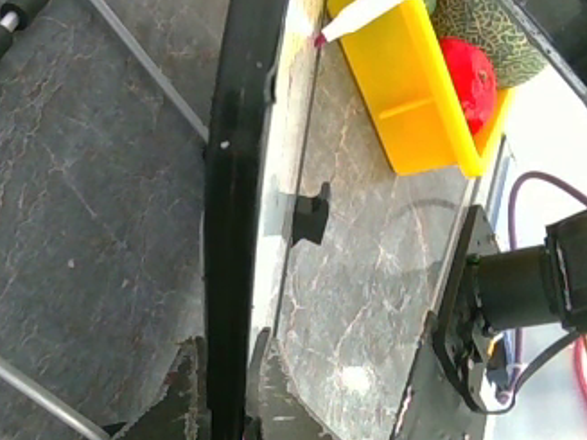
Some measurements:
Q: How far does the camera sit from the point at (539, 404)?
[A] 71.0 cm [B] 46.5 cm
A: [A]
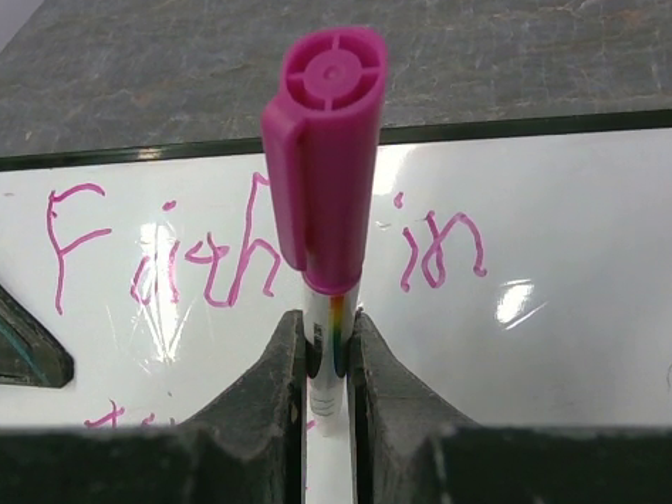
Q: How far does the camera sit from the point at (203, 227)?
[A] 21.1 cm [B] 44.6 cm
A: [A]
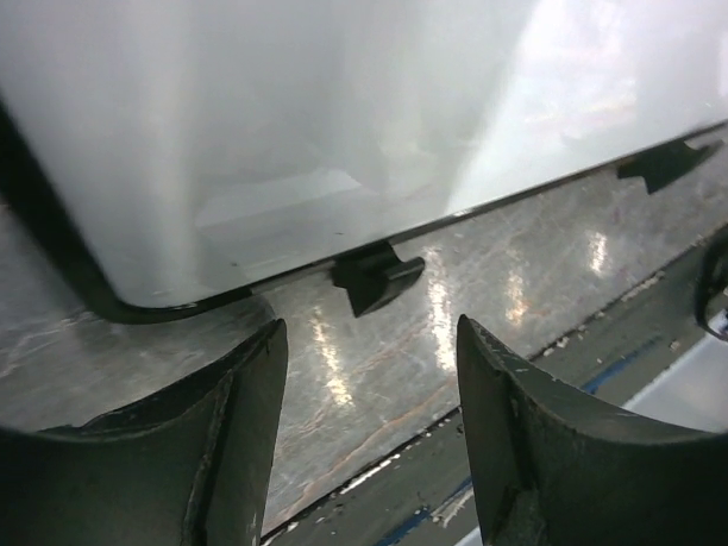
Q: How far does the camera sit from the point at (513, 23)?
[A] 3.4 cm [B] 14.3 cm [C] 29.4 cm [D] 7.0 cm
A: [B]
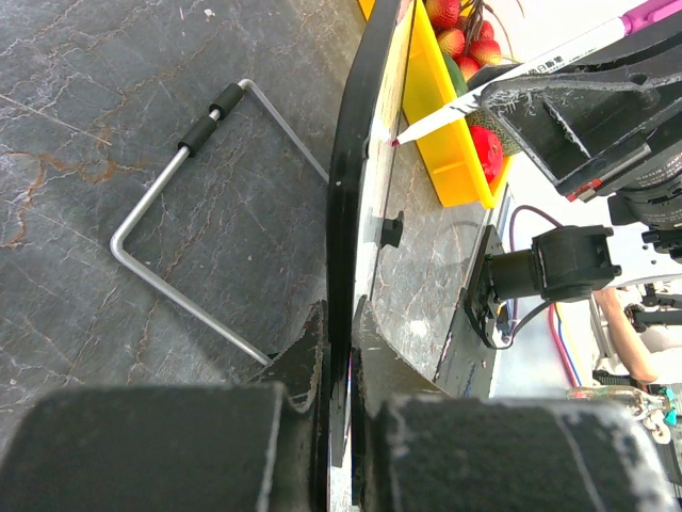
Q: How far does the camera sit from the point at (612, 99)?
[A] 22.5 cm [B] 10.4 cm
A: [A]
